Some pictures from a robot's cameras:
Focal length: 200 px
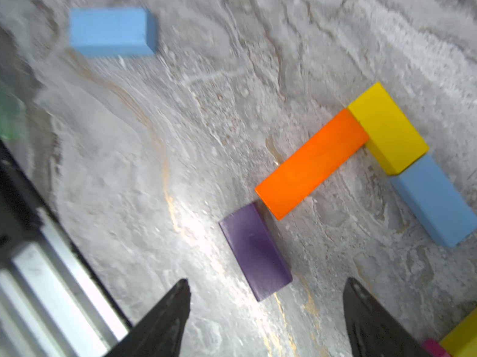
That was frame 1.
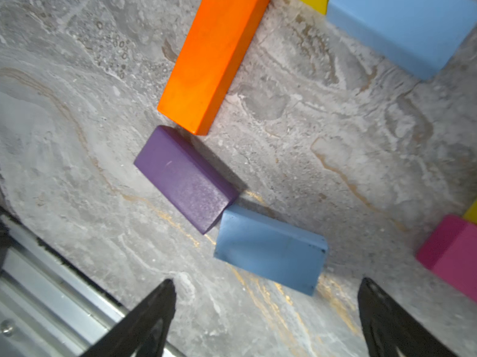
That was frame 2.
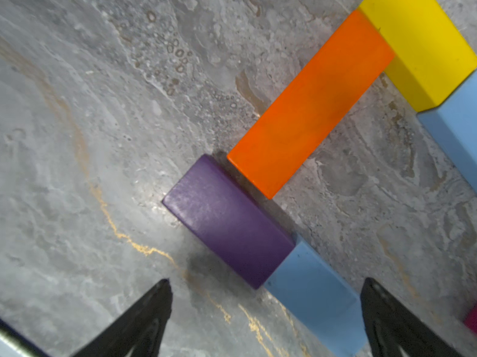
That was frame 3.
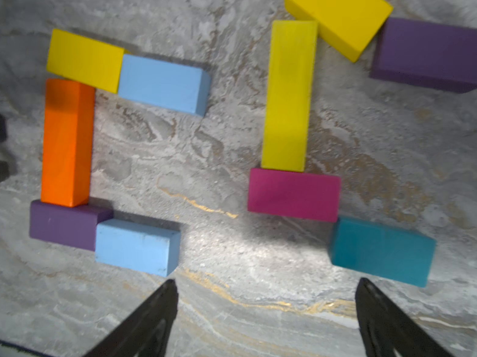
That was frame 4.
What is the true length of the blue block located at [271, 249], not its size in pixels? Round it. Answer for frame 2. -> My estimate is 0.06m.
